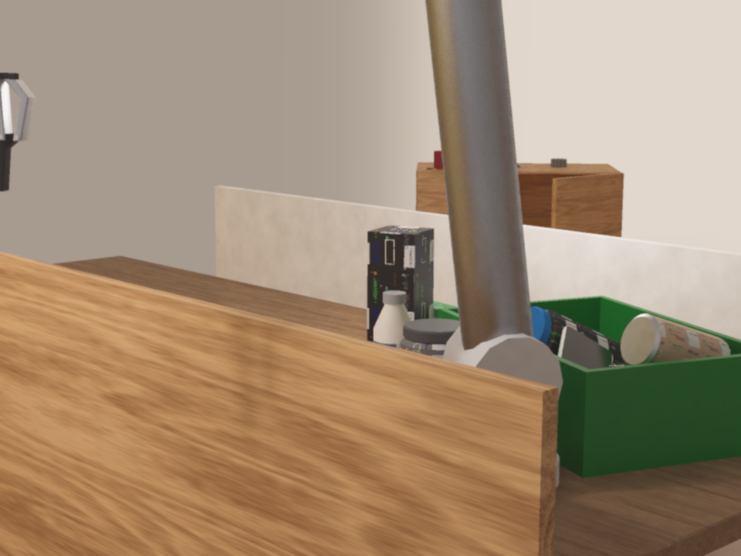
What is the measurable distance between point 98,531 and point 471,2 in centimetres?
81.9

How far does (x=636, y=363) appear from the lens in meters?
1.493

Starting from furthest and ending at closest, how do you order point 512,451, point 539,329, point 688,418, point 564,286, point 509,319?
point 564,286 > point 539,329 > point 688,418 > point 509,319 > point 512,451

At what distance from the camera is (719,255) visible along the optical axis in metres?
2.113

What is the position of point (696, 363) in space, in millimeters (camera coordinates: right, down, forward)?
(368, 96, 1453)

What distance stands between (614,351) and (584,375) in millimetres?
332

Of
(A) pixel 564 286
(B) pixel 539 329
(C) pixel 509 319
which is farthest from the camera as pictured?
(A) pixel 564 286

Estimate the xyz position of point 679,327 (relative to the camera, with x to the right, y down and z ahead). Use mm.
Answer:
(361, 58, 1506)

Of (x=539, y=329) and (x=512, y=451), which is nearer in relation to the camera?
(x=512, y=451)

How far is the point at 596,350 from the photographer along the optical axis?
165.0cm

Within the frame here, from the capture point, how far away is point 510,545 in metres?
1.099

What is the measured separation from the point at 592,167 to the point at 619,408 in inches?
91.51

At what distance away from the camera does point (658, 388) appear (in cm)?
143.8

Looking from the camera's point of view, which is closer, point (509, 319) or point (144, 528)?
point (509, 319)

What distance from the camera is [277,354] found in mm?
1308

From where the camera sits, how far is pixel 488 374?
43.52 inches

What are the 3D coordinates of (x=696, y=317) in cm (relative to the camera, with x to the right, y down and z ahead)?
(54.6, 6.7, 215.8)

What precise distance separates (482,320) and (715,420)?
336mm

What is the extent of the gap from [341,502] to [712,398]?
1.556ft

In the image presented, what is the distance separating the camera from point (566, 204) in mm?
3363

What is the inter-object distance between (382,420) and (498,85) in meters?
0.358

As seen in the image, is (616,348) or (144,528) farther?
(616,348)

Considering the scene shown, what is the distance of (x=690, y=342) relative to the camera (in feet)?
4.923
